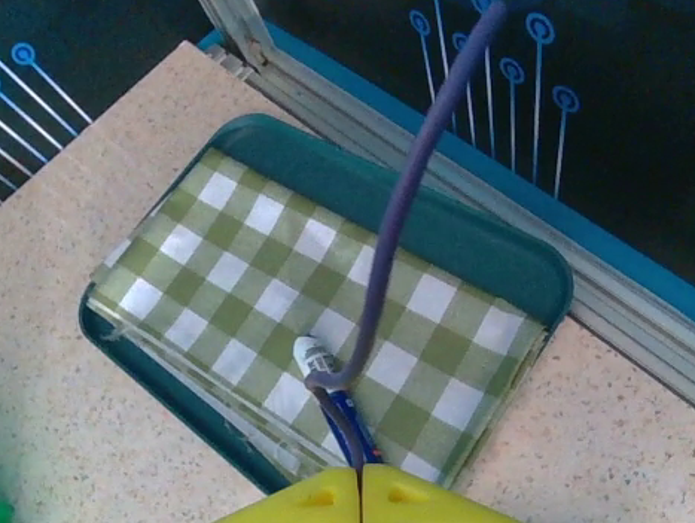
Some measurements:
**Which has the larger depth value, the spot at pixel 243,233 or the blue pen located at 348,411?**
The spot at pixel 243,233.

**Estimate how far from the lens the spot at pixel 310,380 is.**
34.8 centimeters.

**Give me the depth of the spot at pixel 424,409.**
33.9 centimeters.

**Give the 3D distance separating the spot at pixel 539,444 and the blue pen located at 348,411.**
10.9 centimeters.

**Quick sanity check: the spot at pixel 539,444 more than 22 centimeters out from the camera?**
Yes.

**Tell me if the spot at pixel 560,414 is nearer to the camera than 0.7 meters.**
Yes.

